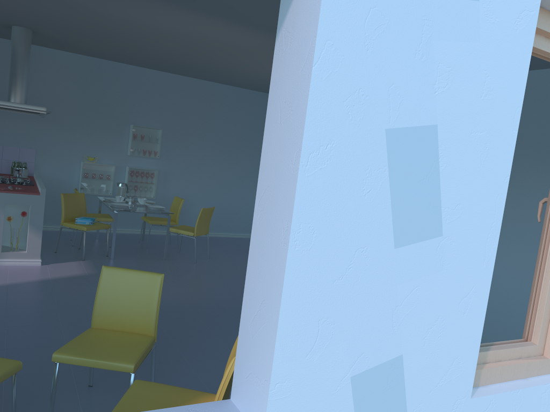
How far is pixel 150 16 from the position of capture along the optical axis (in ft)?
13.8

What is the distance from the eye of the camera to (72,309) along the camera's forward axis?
383 centimetres

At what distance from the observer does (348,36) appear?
3.65 feet

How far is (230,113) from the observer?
25.6 feet

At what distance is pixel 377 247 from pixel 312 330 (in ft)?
0.90

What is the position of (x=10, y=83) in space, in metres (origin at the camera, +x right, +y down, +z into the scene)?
(-2.98, -1.37, 5.36)

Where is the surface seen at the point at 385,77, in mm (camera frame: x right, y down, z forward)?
(275, -319, 1182)

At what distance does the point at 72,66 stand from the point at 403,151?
6.46 m

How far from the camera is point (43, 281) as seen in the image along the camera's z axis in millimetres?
4442

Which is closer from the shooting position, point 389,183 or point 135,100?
point 389,183

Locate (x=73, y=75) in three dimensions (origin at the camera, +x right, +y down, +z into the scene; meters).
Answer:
(-2.80, -1.82, 6.62)

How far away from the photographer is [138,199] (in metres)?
6.23

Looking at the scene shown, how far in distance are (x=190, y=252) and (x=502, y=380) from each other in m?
5.18

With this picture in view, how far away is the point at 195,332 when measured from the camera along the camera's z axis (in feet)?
12.0

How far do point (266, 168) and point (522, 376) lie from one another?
1.29 metres

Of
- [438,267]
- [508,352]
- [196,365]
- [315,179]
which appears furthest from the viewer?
[196,365]

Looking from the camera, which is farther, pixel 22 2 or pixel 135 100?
pixel 135 100

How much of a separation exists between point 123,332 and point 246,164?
568 centimetres

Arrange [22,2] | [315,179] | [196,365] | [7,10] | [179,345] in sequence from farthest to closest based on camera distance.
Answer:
[7,10], [22,2], [179,345], [196,365], [315,179]

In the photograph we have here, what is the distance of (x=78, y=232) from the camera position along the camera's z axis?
6.91 m

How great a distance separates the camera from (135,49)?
5.73 metres

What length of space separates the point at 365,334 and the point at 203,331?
105 inches
